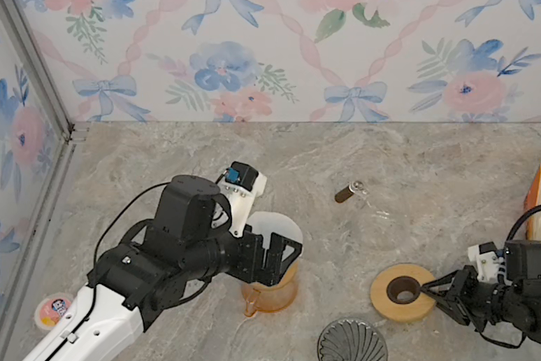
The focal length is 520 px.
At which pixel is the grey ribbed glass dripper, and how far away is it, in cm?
(352, 351), 85.8 cm
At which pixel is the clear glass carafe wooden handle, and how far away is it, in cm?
(346, 191), 100.8 cm
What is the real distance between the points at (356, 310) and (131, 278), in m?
0.518
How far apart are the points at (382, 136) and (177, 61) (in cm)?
49.6
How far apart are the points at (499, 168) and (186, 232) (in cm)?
82.7
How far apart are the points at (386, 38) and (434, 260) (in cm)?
46.5
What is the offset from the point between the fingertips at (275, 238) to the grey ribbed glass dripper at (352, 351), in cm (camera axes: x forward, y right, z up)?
9.5, 12.6, -19.7
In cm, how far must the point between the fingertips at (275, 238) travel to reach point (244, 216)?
10.7
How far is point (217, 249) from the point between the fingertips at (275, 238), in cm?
14.2
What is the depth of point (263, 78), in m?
1.172
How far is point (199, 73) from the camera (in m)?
1.154
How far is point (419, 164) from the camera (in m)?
1.170
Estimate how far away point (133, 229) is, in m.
0.589
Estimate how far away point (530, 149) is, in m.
1.201
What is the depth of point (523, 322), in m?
0.706
